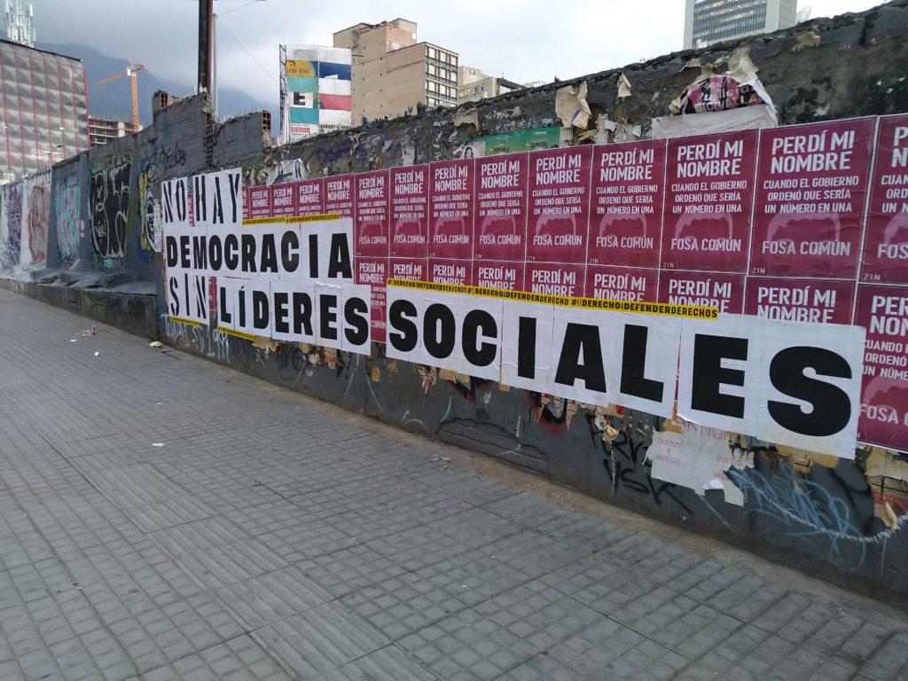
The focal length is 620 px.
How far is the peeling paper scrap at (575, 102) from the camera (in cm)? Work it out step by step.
Edges: (583, 81), (583, 129)
Actual size ≈ 37.4 cm
Size in pixels = 129 − 81 = 48 px
Distance from the camera = focal length × actual size / size in pixels = 620 × 37.4 / 48 = 483.1 cm
